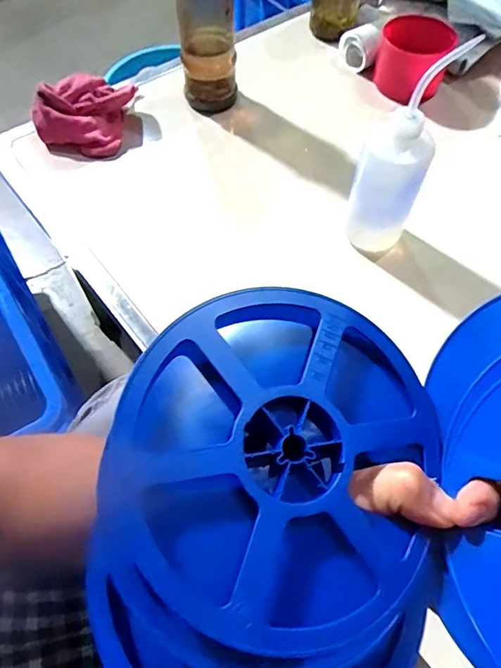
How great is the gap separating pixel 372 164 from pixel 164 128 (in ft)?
1.18

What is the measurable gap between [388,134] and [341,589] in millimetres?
400

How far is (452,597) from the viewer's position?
23.9cm

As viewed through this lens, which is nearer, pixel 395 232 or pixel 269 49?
pixel 395 232

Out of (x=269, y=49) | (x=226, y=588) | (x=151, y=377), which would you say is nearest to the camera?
(x=226, y=588)

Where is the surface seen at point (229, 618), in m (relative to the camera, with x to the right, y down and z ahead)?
(-0.009, 0.121, 0.203)

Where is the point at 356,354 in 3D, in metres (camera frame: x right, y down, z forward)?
(0.060, 0.011, 0.270)

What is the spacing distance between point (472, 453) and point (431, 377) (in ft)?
0.16

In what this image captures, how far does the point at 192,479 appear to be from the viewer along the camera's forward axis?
0.731ft

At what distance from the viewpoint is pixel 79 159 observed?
0.67 meters

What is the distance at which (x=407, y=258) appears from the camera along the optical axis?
57.9 cm

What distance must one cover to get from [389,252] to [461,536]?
0.40 metres

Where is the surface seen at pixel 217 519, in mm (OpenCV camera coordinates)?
(-15, 85, 220)

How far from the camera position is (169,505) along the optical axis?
0.718ft

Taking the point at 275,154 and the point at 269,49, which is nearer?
the point at 275,154

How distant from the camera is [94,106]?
653 mm

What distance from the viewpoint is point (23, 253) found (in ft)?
4.40

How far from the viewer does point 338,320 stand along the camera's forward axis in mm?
269

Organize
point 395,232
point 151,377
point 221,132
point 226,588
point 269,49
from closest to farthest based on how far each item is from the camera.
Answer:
point 226,588
point 151,377
point 395,232
point 221,132
point 269,49

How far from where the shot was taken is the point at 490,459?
24.2cm

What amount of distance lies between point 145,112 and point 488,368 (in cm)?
63.6

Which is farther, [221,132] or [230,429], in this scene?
[221,132]

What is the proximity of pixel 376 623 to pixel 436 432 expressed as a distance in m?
0.10
